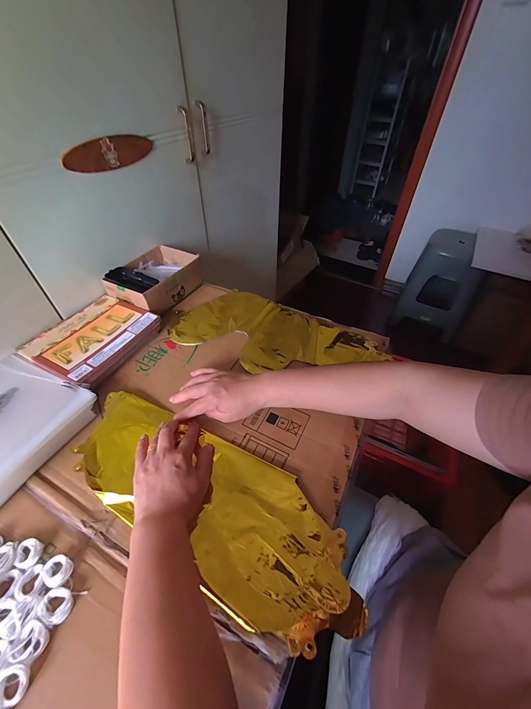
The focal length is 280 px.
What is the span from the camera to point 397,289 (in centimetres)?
230.6

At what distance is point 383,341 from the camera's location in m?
0.589

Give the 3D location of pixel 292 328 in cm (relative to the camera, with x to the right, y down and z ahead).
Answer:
(5.9, -5.6, 60.7)

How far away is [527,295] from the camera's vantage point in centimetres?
158.2

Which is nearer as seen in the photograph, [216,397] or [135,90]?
[216,397]

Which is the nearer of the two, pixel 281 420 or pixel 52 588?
pixel 52 588

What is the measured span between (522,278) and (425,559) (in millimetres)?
1748

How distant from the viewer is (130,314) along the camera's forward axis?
578mm

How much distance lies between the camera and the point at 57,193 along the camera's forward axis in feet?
2.242

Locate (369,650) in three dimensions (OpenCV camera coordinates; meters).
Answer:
(0.135, 0.382, 0.361)

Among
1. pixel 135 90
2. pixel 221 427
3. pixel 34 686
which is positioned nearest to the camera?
pixel 34 686

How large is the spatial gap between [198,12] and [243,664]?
132.9 centimetres

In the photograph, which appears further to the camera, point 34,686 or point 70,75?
point 70,75

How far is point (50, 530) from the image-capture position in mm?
342

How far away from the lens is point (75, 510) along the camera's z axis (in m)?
0.358

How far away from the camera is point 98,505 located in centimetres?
36.2

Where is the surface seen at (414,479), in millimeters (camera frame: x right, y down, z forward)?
(393, 329, 736)

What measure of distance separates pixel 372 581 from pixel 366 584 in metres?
0.011

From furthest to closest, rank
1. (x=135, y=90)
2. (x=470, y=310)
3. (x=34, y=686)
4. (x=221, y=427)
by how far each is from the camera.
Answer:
1. (x=470, y=310)
2. (x=135, y=90)
3. (x=221, y=427)
4. (x=34, y=686)

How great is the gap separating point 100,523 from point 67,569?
50 millimetres

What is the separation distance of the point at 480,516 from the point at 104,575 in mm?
795

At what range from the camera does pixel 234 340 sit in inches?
22.43

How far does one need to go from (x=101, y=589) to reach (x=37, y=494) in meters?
0.158
